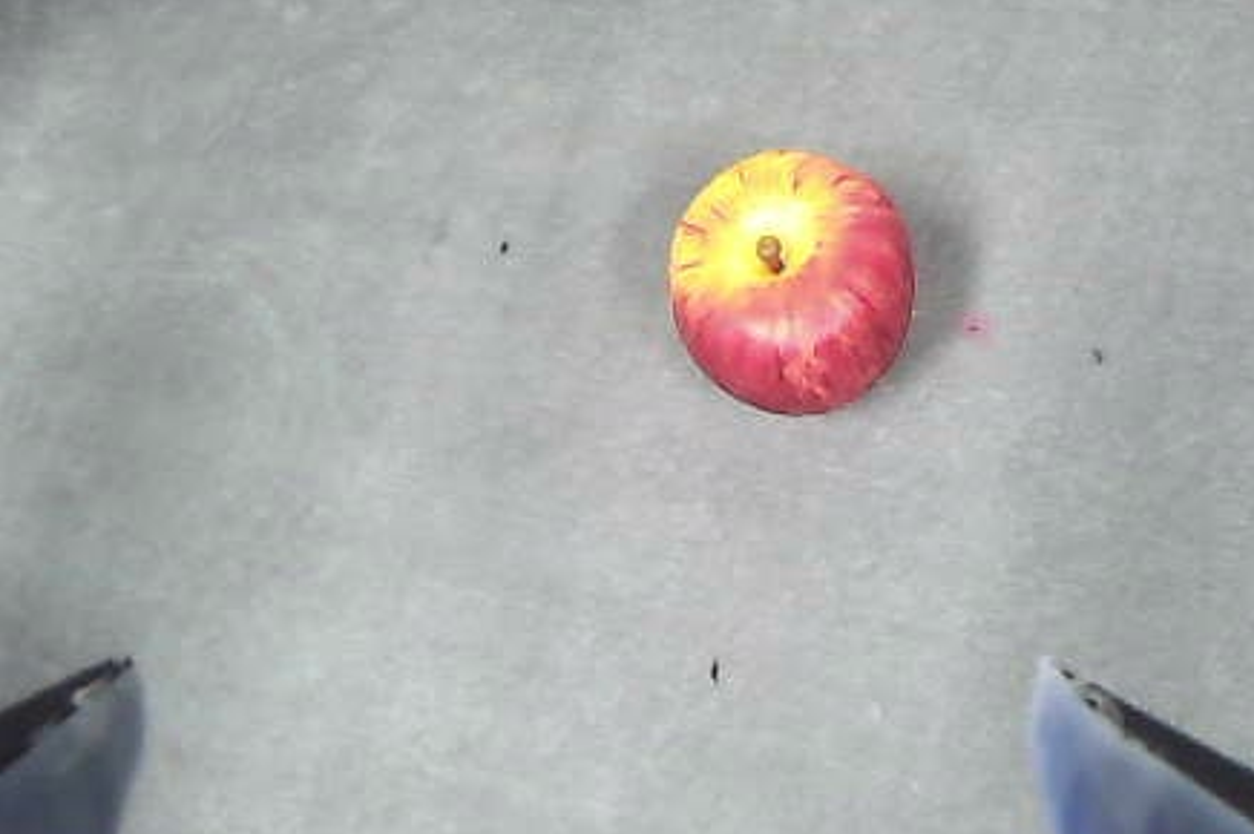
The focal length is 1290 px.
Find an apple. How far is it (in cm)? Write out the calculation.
Position in the image: (789, 274)
Opposite edges: (790, 150), (790, 412)
Size in pixels = 412 - 150 = 262 px
True size ≈ 7.3 cm
Distance from the camera = focal length × true size / size in pixels = 1290 × 7.3 / 262 = 35.9 cm
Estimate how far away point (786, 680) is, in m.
0.37
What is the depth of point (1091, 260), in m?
0.40
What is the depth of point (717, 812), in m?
0.36
